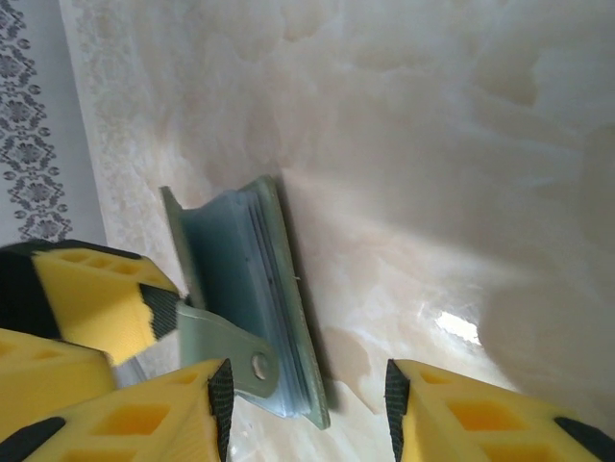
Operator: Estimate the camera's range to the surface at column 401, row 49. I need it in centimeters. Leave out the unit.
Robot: 9.4
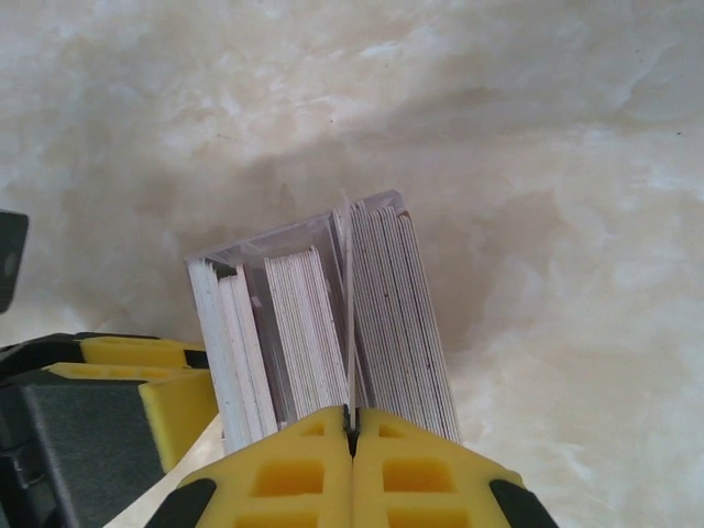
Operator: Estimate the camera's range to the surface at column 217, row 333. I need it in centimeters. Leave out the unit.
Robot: 16.7
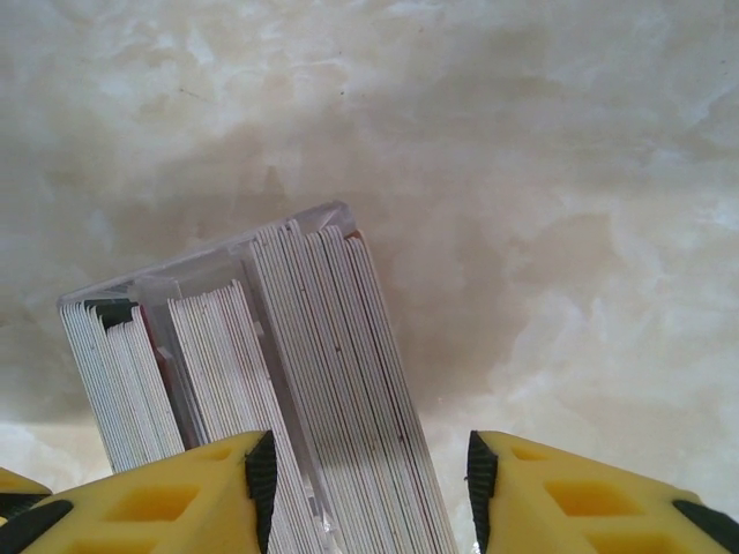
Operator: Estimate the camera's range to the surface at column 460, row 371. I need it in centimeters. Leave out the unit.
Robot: 17.3
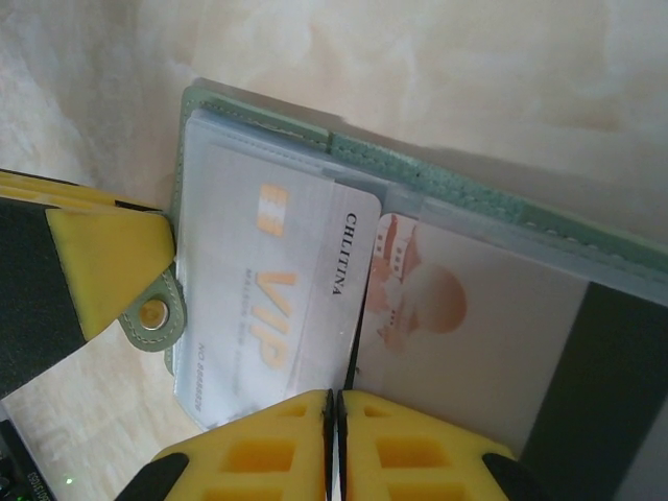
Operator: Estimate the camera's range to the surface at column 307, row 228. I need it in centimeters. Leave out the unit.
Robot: 9.0
